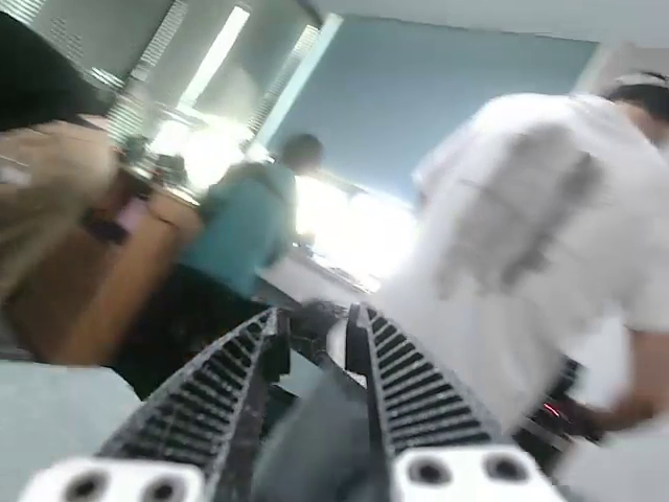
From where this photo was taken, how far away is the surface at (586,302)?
Roughly 0.678 m.
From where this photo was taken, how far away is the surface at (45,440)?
Roughly 0.532 m.
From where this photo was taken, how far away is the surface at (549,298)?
Roughly 0.674 m.
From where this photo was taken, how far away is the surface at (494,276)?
Roughly 0.685 m.
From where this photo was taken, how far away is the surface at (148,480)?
Roughly 0.070 m.
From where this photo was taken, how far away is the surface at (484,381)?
Roughly 0.684 m.
